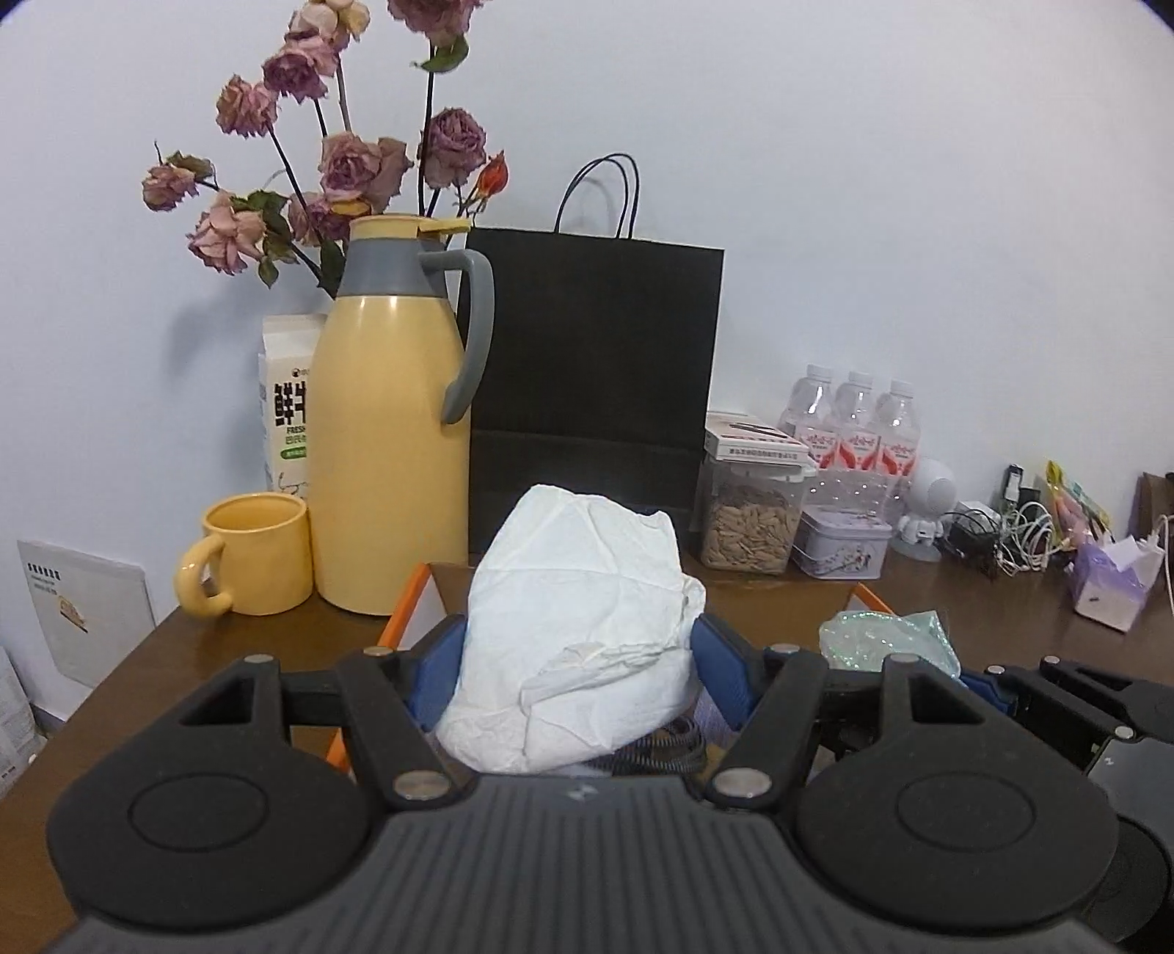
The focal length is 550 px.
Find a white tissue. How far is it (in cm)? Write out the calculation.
Pixel: (585, 607)
Edges: (468, 616), (693, 670)
Apparent size = sqrt((693 - 468)^2 + (670 - 616)^2) = 231 px
Physical size: about 6.1 cm
Distance = focal length * physical size / apparent size = 550 * 6.1 / 231 = 14.5 cm
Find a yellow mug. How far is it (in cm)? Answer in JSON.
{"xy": [254, 548], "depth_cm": 36.8}
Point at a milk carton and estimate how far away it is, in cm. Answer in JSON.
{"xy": [287, 336], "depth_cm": 44.5}
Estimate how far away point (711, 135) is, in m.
0.542
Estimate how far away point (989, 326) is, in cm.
61.6
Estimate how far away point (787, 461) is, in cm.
50.3
